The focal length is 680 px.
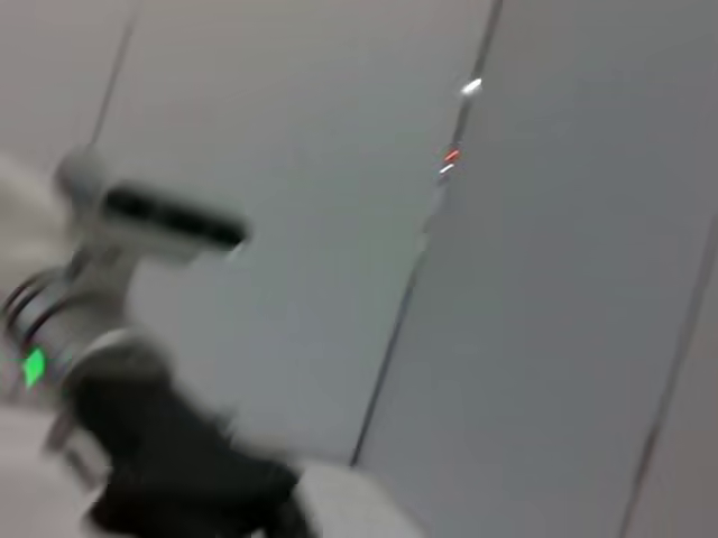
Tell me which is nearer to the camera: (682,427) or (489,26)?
(682,427)

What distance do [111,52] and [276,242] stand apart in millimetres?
289

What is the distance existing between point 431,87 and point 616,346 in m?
0.462

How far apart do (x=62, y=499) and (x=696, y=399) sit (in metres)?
0.556

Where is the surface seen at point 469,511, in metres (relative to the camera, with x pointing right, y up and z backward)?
(0.115, -0.270, -0.765)

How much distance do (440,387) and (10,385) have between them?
50.1 cm

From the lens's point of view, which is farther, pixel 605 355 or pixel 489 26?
pixel 489 26

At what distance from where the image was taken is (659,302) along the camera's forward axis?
2.022 feet

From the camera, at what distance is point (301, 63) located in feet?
2.816

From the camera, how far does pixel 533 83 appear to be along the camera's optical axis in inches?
32.98

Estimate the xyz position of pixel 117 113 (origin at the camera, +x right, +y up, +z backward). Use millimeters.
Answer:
(-282, 178, -775)

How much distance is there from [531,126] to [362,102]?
223 millimetres

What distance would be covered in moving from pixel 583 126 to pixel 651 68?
8.9cm

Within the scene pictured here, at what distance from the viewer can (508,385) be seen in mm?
755

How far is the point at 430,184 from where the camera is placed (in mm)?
960

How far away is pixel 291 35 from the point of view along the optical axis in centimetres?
84.9

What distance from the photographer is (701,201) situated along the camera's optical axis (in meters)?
0.605

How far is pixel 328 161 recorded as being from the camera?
35.06 inches

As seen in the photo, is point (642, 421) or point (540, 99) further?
point (540, 99)

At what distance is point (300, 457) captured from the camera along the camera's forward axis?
935mm

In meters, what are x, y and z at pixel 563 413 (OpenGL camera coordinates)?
(0.196, -0.142, -0.680)
